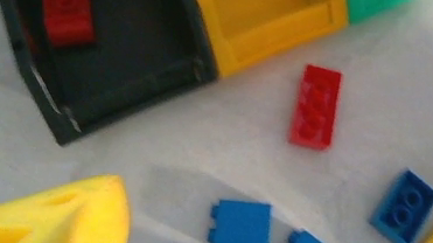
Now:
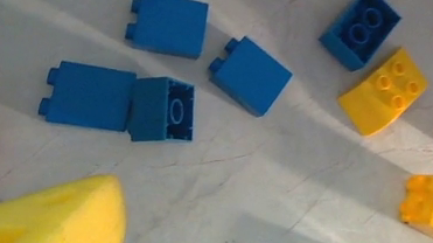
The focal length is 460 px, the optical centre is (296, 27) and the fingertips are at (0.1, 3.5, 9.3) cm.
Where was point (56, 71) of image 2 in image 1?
out of view
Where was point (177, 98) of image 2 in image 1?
out of view
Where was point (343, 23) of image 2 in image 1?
[387, 206]
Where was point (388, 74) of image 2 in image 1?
out of view
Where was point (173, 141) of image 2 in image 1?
out of view
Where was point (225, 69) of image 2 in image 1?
out of view
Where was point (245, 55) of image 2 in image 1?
out of view
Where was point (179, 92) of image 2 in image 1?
out of view
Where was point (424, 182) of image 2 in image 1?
out of view
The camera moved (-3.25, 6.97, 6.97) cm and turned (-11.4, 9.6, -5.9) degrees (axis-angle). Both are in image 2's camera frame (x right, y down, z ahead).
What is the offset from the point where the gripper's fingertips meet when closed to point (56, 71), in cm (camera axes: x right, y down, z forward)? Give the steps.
Same point in image 1: out of view, so can't triangulate
Depth by eye ≈ 23.5 cm
Right of the camera = (x - centre x) * depth / focal length = (56 - 296) * 23.5 / 460 = -12.3 cm
Down from the camera = (y - centre y) * depth / focal length = (71 - 27) * 23.5 / 460 = 2.2 cm
Offset = (right, down, depth) - fingertips = (-12.3, 2.2, 23.5) - (0.1, 3.5, 9.3) = (-12.4, -1.3, 14.2) cm
Is that point where the fingertips would close? no
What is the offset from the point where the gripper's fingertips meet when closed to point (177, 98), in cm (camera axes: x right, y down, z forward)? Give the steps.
Same point in image 1: out of view, so can't triangulate
Depth by eye ≈ 25.2 cm
Right of the camera = (x - centre x) * depth / focal length = (177 - 296) * 25.2 / 460 = -6.5 cm
Down from the camera = (y - centre y) * depth / focal length = (98 - 27) * 25.2 / 460 = 3.9 cm
Offset = (right, down, depth) - fingertips = (-6.5, 3.9, 25.2) - (0.1, 3.5, 9.3) = (-6.6, 0.4, 15.9) cm
Is that point where the fingertips would close? no
